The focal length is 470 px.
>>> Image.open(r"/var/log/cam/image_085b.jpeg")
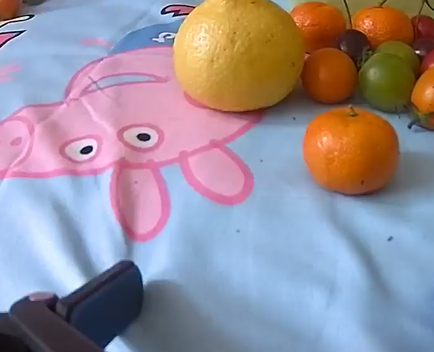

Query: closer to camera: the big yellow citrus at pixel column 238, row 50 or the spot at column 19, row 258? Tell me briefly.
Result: Closer: the spot at column 19, row 258
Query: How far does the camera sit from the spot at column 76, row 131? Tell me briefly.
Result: Around 20.4 cm.
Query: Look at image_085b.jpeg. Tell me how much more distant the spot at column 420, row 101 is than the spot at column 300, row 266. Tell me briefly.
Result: Looks like 4.1 cm.
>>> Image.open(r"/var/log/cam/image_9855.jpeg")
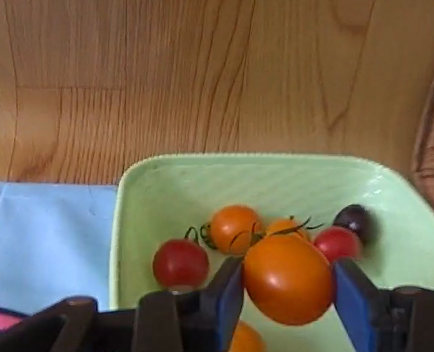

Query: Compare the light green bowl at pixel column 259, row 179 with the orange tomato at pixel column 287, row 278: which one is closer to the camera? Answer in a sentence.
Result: The orange tomato is nearer.
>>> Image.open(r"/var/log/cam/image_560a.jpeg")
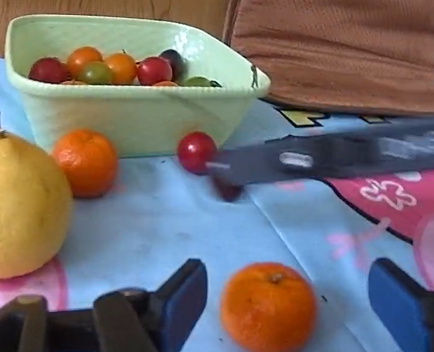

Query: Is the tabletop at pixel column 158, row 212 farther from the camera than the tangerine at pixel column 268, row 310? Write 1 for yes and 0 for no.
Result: 1
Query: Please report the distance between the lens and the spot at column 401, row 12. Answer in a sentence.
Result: The spot at column 401, row 12 sits about 49.3 cm away.
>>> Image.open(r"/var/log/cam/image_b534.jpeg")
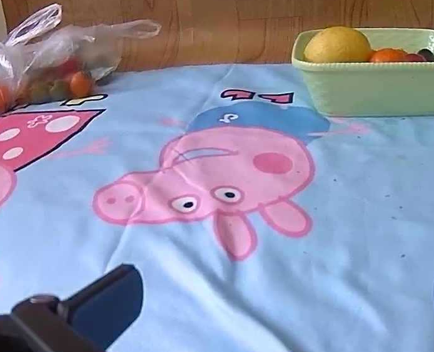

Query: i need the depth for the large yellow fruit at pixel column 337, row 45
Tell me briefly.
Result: Roughly 35.0 cm from the viewpoint.
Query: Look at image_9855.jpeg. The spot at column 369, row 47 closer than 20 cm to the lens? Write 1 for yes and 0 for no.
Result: 0
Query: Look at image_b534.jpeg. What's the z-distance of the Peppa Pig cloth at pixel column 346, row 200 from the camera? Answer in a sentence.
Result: The Peppa Pig cloth at pixel column 346, row 200 sits about 25.6 cm away.
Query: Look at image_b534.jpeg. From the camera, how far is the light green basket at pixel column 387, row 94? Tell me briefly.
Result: 32.7 cm.
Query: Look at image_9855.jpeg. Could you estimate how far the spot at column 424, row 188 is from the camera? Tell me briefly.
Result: 30.8 cm, roughly.
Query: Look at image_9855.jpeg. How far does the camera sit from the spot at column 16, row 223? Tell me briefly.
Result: About 24.5 cm from the camera.
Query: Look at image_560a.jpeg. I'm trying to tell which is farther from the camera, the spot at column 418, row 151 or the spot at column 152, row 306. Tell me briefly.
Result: Farther: the spot at column 418, row 151
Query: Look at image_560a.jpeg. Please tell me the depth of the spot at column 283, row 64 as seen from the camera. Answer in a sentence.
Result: The depth is 44.6 cm.
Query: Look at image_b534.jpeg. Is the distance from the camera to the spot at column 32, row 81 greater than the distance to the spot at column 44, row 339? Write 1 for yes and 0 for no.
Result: 1
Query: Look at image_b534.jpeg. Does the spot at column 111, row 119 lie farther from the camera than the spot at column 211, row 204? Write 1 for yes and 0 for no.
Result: 1
